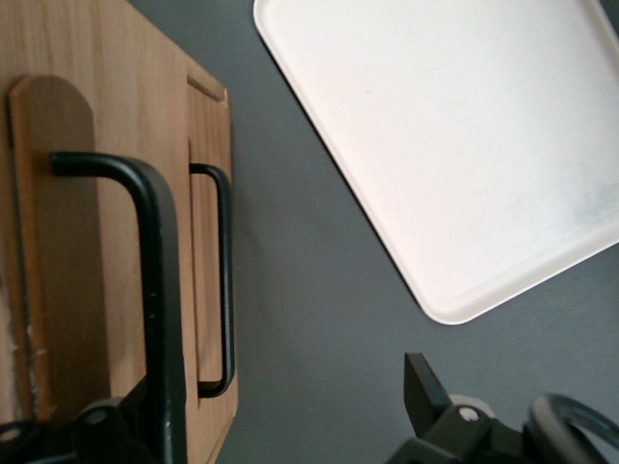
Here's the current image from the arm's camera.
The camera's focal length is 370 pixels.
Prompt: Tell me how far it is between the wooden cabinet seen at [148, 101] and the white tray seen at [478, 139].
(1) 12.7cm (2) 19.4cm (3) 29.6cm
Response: 3

